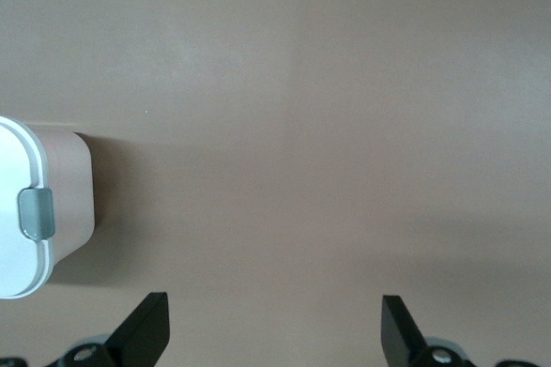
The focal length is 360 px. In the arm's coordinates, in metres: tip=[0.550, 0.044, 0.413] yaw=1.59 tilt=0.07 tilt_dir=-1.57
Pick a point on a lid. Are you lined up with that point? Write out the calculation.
Lid: pixel (25, 194)
Where the gripper would land: (311, 180)
Offset right in the picture ≈ -0.314 m
Offset up in the picture ≈ 0.009 m (measured in the arm's xy plane; from this camera angle, the point appears below the landing spot)
Picture right, in the arm's axes = (cos(yaw), sin(yaw)) = (cos(1.59), sin(1.59)) = (-0.019, 1.000)
Picture up, in the arm's axes = (-sin(yaw), cos(yaw)) = (-1.000, -0.019)
Move = offset right × picture right + offset up × picture up = -0.314 × (-0.019, 1.000) + 0.009 × (-1.000, -0.019) = (-0.003, -0.314) m
Target = tip + move = (0.550, 0.044) + (-0.003, -0.314) = (0.547, -0.270) m
Distance to move = √((-0.003)² + (-0.314)²) = 0.314 m
Lined up (within 0.02 m)? 0.314 ≥ 0.02, so no
